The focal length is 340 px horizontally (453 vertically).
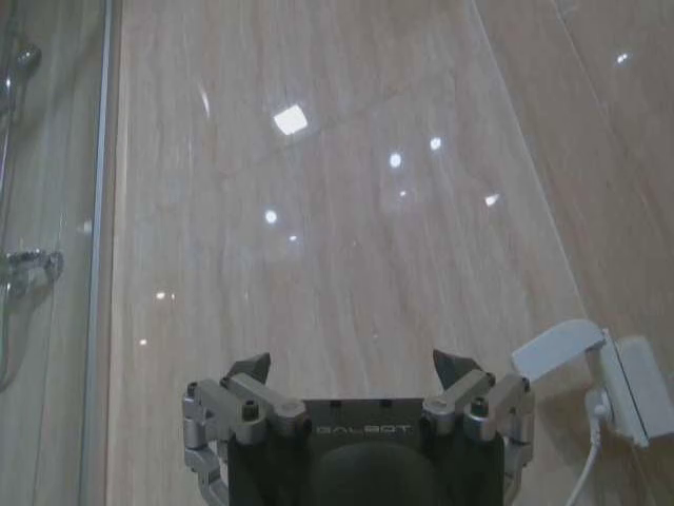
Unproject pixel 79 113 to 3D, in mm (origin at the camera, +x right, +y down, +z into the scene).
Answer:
(-836, -355, 1074)

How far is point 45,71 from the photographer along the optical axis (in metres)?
1.192

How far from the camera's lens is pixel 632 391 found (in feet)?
1.384

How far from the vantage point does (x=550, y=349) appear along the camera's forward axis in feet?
1.545

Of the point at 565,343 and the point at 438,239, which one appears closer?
the point at 565,343

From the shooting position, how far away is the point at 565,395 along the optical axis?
1.718ft

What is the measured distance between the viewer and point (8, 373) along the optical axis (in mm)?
940

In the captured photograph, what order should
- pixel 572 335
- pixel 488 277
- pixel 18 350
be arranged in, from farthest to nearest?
pixel 18 350, pixel 488 277, pixel 572 335

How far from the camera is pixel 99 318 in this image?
2.837 ft

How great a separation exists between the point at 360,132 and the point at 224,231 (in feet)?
1.234

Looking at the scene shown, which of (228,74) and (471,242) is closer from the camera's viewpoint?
(471,242)

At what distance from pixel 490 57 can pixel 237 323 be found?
68.9 cm

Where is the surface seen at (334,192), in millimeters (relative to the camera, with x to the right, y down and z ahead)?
(-18, -117, 774)

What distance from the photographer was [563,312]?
530 millimetres

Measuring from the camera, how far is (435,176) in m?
0.692

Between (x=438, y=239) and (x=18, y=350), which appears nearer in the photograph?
(x=438, y=239)

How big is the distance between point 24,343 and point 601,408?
1.338 meters

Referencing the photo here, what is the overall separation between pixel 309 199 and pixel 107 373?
23.55 inches

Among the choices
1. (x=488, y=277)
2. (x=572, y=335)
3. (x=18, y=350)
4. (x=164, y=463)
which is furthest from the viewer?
(x=18, y=350)

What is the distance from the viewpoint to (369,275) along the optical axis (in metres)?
0.684

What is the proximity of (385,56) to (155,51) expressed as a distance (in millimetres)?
742

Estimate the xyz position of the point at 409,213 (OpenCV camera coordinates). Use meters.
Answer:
(0.135, -0.073, 0.692)

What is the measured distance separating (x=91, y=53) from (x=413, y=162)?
1129 millimetres
